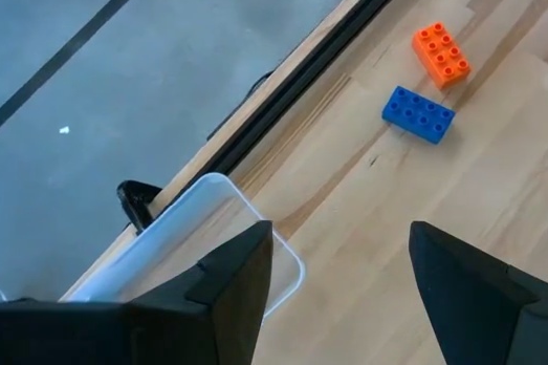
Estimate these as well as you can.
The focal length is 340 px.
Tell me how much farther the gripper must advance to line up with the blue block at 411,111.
Around 9.6 inches forward.
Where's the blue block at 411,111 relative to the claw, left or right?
Right!
